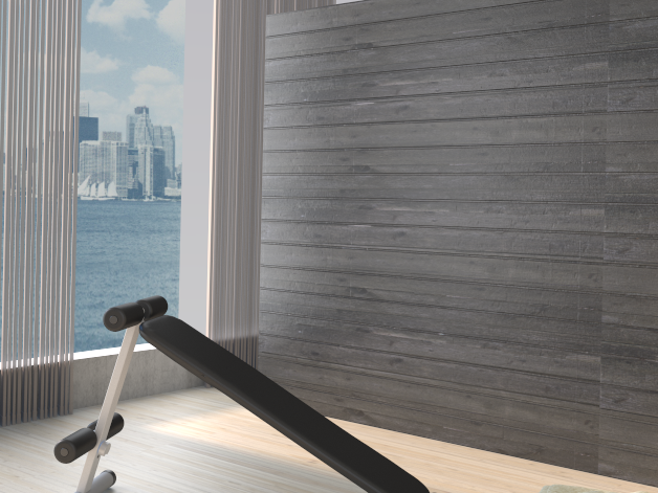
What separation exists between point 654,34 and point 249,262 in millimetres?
2879

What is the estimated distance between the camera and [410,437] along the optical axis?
4486 mm

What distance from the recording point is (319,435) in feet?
10.3

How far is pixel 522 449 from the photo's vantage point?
163 inches

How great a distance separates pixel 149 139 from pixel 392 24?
3019 cm

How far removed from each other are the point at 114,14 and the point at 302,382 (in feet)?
100

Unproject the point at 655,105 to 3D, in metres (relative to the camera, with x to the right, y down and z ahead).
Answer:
(1.32, -0.57, 3.72)

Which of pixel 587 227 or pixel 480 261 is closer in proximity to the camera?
pixel 587 227

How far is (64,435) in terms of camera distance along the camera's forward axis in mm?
4367

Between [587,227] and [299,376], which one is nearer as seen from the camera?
[587,227]

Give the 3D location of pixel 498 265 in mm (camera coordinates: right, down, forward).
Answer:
(764, 84, 4196)

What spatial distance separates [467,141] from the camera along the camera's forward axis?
428 cm

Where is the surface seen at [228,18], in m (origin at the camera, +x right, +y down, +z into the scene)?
(-0.60, -1.36, 5.50)

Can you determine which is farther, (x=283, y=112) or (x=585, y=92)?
(x=283, y=112)

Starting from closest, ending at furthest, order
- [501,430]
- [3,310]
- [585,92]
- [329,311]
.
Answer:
[585,92] < [501,430] < [3,310] < [329,311]

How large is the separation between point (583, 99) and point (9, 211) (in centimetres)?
271

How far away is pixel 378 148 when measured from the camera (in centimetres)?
462

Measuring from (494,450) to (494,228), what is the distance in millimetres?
1004

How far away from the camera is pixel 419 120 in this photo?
446cm

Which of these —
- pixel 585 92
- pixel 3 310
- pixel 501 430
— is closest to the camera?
pixel 585 92

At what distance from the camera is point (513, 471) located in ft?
12.9

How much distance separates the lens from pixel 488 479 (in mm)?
3815

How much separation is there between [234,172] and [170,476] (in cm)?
230
